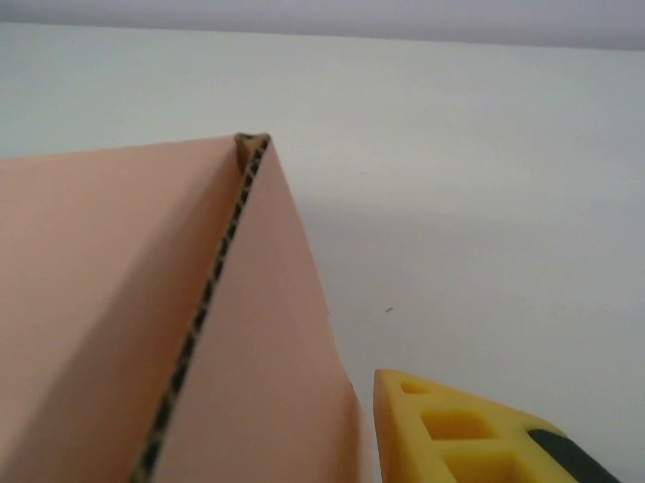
Estimate the camera's range to the spot at pixel (204, 54). Reply in plain English.
The z-distance from the camera to the spot at pixel (204, 54) is 0.429 m.
Which is farther away in this picture, the spot at pixel (62, 144) or the spot at pixel (569, 301)? Reply in plain English.
In this photo, of the spot at pixel (62, 144) and the spot at pixel (569, 301), the more distant one is the spot at pixel (62, 144).
What's the range from the camera to the spot at pixel (623, 215)? Reply in plain English.
The z-distance from the camera to the spot at pixel (623, 215) is 0.262 m.
Which is farther from the spot the photo was taken from, the spot at pixel (139, 46) or the spot at pixel (425, 321)? Reply in plain English.
Comparing the spot at pixel (139, 46) with the spot at pixel (425, 321), the object at greater depth is the spot at pixel (139, 46).
Measure the straight-line distance from the spot at pixel (623, 215) to the spot at pixel (139, 46). Reply in plain English.
The Euclidean distance from the spot at pixel (623, 215) to the spot at pixel (139, 46) measures 0.501 m.
How far does the spot at pixel (532, 247) lie from the point of view of this shot? Reply in plain English.
Seen from the camera, the spot at pixel (532, 247) lies at a depth of 0.253 m.
Measure the straight-line distance from the spot at pixel (532, 247) to the spot at pixel (425, 321). Reply in plain English.
The direct distance between the spot at pixel (532, 247) and the spot at pixel (425, 321) works out to 0.090 m.
